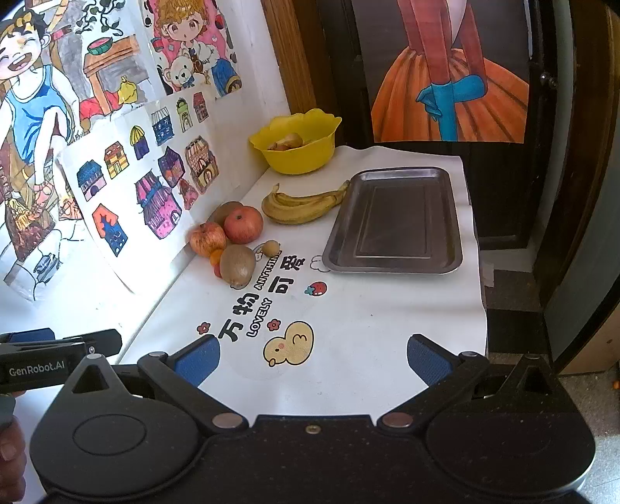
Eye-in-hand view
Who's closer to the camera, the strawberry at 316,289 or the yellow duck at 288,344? Closer: the yellow duck
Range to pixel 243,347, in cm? Roughly 36.4 cm from the viewpoint.
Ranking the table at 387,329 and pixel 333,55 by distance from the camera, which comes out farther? I think pixel 333,55.
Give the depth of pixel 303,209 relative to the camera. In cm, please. Maybe 50.8 cm.
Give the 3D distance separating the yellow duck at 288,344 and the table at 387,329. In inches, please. They're about 4.9 in apart.
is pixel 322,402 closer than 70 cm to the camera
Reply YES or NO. YES
